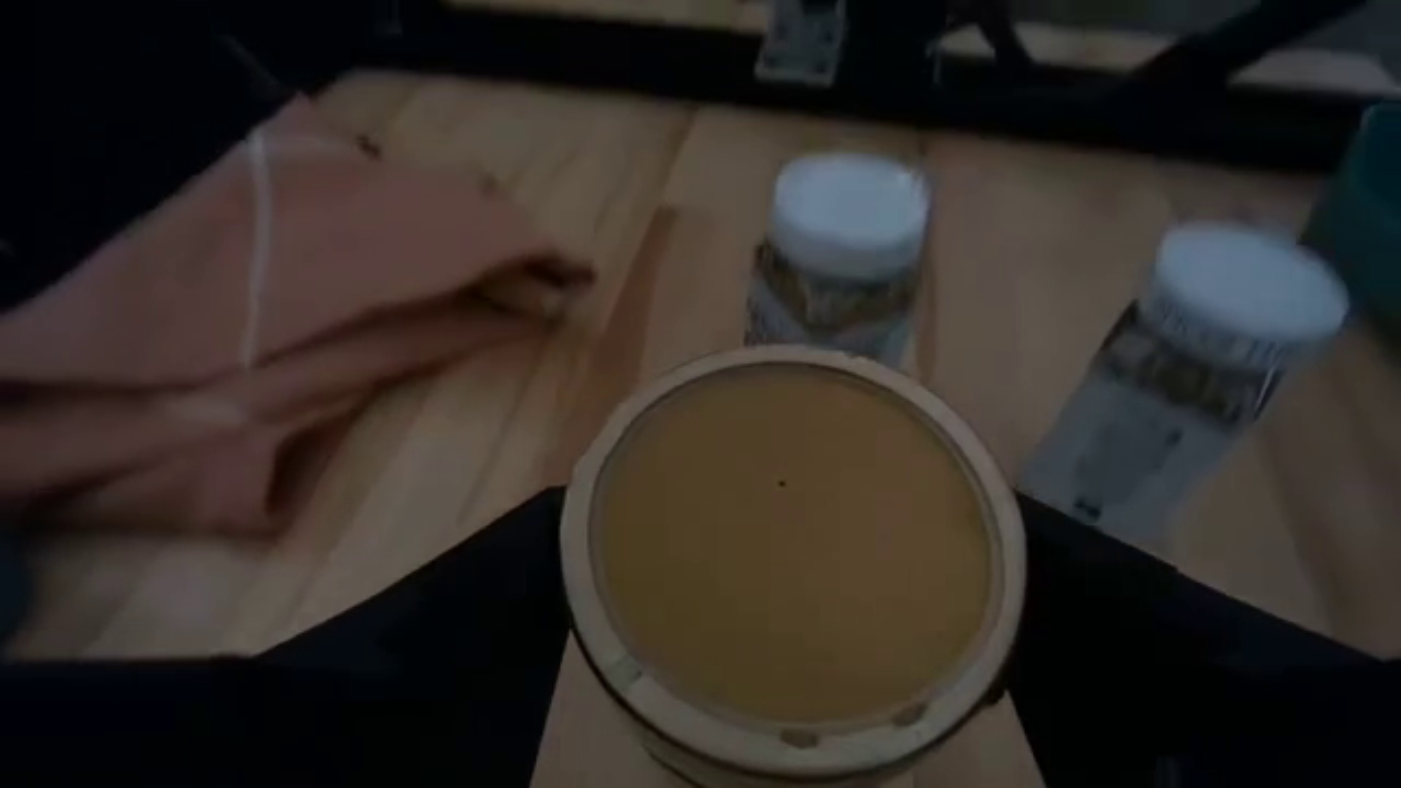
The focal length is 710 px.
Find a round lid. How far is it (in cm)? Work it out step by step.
Pixel: (791, 537)
Edges: (565, 561), (1023, 561)
Apparent span = 1023 - 565 = 458 px
Physical span: about 5.7 cm
Depth = focal length * physical span / apparent span = 710 * 5.7 / 458 = 8.8 cm
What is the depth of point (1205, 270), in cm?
18.4
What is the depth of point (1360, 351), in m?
0.318
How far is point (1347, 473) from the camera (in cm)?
27.3
